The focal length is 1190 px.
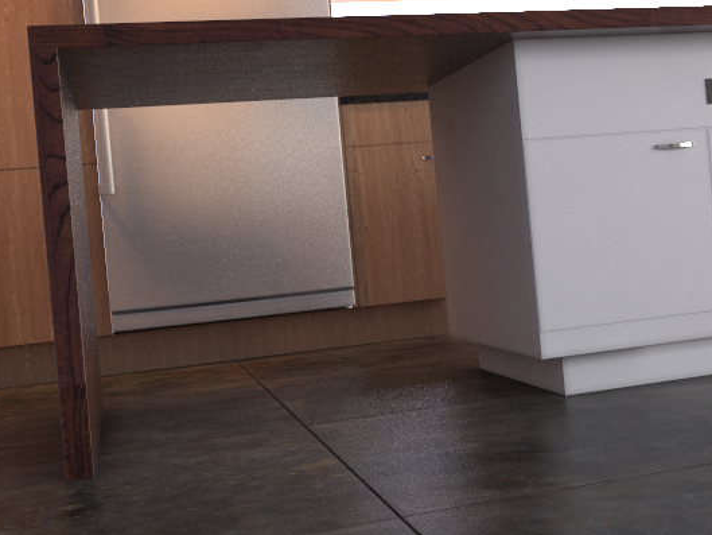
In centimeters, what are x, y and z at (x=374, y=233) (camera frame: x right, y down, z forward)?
(8, -14, 504)

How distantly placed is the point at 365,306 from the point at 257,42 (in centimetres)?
247

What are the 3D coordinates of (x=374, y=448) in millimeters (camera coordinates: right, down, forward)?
(44, 387, 2606)

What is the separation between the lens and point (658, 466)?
208 cm

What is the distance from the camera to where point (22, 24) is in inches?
188

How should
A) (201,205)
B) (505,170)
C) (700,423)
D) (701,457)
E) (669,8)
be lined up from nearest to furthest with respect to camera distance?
(701,457) → (700,423) → (669,8) → (505,170) → (201,205)

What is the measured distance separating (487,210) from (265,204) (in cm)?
175

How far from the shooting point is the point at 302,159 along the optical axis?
16.1 ft

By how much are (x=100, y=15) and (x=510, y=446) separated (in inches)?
118

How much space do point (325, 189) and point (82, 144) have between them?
0.95 meters

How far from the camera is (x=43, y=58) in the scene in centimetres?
263

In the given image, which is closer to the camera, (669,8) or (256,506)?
(256,506)

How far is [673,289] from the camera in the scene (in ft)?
9.92

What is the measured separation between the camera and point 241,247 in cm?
487

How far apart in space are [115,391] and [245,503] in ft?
7.12

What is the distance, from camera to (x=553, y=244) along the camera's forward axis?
296 cm

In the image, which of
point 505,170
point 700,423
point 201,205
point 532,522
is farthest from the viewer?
point 201,205

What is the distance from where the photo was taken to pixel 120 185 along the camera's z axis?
4.81 metres

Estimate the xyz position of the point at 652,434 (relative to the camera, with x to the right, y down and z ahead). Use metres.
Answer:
(0.60, 0.34, 2.38)

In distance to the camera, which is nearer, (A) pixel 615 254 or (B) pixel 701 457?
(B) pixel 701 457

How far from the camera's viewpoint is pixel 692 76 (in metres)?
3.03

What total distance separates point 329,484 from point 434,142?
1752 mm

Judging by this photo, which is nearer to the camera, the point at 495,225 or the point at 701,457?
the point at 701,457
